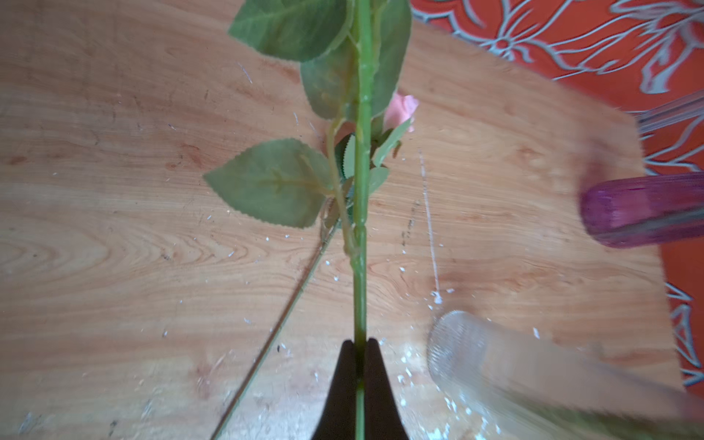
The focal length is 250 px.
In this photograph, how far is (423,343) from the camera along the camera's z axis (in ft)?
0.923

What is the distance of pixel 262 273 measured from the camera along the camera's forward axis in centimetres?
23.3

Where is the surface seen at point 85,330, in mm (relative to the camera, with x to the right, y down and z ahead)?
(-204, 83, 185)

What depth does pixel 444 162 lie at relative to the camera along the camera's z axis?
13.13 inches

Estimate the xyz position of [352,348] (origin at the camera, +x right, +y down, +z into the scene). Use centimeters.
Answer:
(-0.2, 4.5, 8.6)

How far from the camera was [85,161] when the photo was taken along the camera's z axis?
0.199 meters

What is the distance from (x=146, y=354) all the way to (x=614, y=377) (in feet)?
1.118

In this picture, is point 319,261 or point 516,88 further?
point 516,88

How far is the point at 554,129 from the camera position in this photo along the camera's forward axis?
0.433 metres

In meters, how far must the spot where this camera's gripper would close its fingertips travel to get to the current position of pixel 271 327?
0.164

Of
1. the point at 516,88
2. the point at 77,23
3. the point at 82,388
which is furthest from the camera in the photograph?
the point at 516,88

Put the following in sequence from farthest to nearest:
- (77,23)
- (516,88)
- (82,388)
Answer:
(516,88)
(77,23)
(82,388)

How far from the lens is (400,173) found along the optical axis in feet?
1.003

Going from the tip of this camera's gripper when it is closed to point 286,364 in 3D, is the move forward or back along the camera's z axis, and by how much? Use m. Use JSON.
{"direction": "forward", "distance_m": 0.134}

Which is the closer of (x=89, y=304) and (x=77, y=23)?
(x=89, y=304)

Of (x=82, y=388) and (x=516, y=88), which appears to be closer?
(x=82, y=388)

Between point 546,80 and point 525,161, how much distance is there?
180mm

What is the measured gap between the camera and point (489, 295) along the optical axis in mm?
325

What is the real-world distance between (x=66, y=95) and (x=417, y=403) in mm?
419

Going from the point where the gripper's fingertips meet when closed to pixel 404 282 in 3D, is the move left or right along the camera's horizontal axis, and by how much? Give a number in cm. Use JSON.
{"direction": "right", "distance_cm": 5.5}

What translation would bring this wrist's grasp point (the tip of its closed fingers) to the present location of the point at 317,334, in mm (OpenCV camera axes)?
(-39, 62, 148)

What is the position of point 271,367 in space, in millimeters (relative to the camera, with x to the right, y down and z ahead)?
(-78, 132, 223)

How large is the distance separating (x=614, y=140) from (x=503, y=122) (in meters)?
0.314

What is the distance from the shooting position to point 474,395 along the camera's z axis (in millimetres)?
235

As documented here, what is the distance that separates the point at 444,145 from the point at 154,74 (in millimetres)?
327

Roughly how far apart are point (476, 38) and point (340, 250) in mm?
404

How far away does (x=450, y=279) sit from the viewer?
30.8 centimetres
